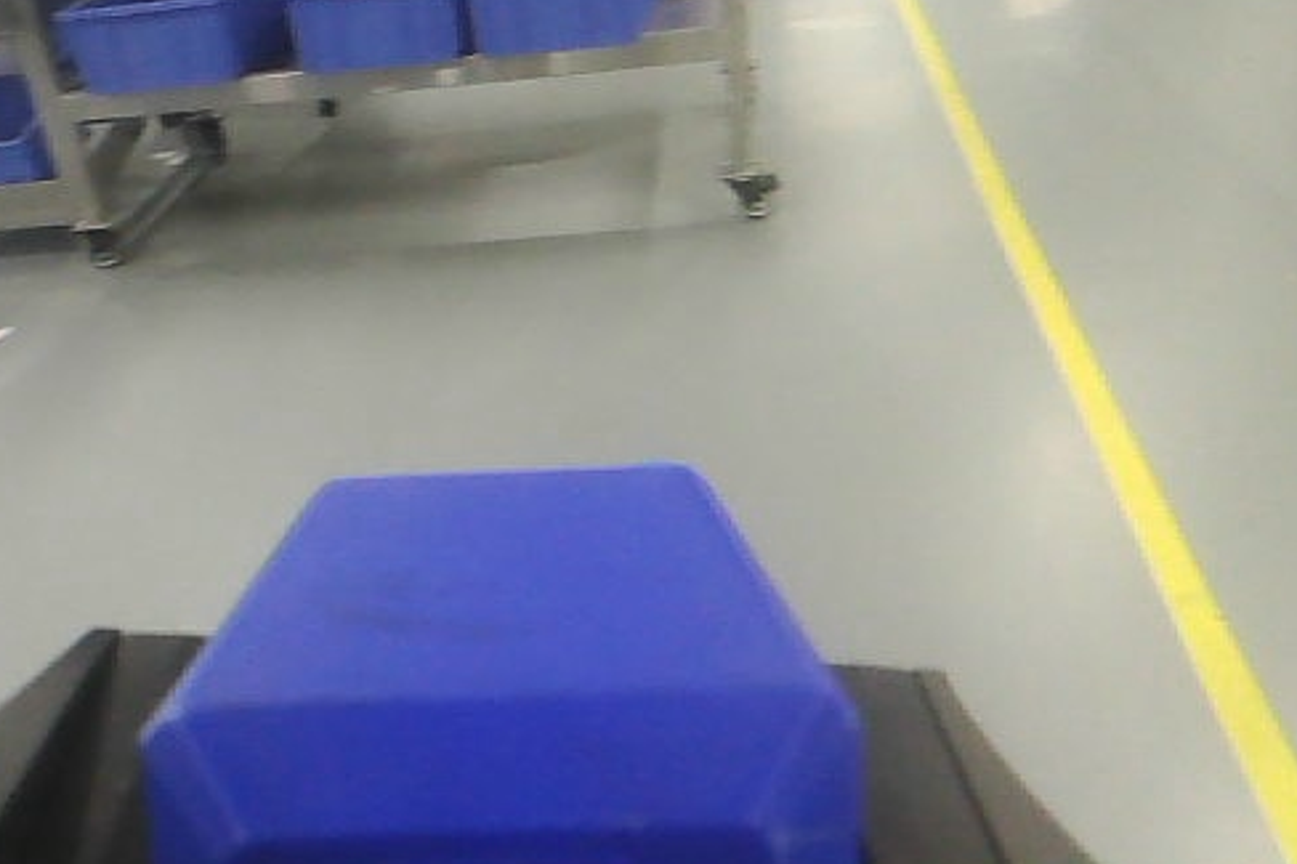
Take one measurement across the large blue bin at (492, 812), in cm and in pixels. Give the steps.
True size ≈ 4.4 cm
Edge pixels: (152, 812), (859, 812)
Size in the image = 859 − 152 = 707 px
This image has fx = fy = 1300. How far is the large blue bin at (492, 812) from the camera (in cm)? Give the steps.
Distance = focal length × true size ÷ size in the image = 1300 × 4.4 ÷ 707 = 8.1 cm
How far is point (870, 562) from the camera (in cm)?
167.8
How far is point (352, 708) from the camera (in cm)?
8.3
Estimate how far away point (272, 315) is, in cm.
254.1
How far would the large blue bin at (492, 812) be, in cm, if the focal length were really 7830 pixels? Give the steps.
Distance = focal length × true size ÷ size in the image = 7830 × 4.4 ÷ 707 = 48.7 cm
